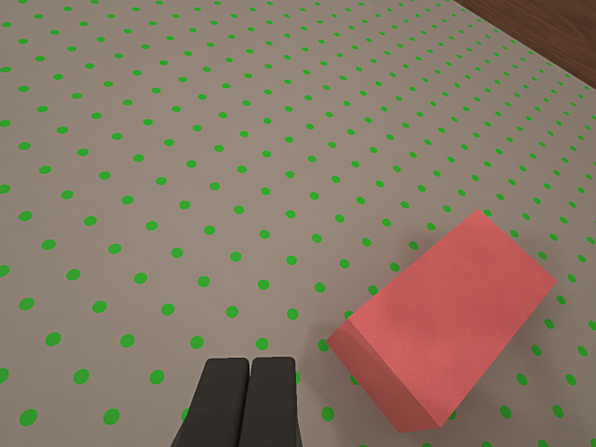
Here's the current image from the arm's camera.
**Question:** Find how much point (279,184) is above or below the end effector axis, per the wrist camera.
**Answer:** Up by 0.042 m.

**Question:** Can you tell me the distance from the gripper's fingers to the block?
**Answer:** About 0.082 m.

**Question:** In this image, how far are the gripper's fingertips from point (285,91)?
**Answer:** About 0.201 m.

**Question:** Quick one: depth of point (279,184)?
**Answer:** About 0.208 m.

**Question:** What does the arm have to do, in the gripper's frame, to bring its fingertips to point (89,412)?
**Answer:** Left by 0.062 m; down by 0.030 m; forward by 0.031 m.

